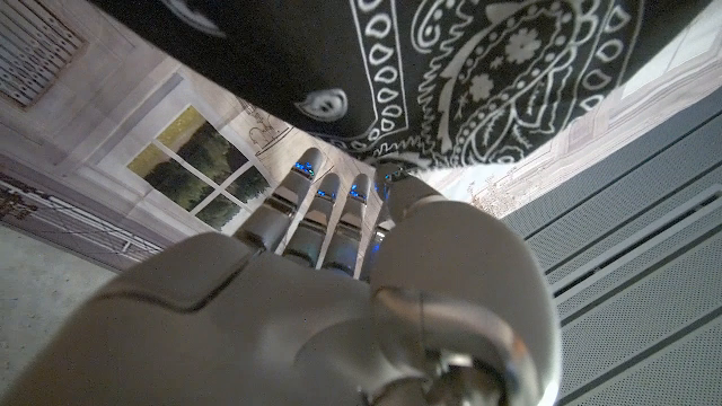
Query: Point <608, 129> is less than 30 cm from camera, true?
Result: no
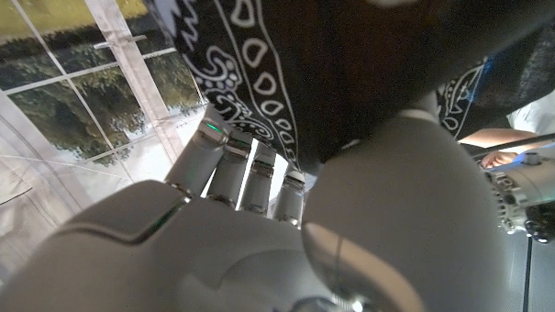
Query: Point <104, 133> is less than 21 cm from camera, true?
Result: no
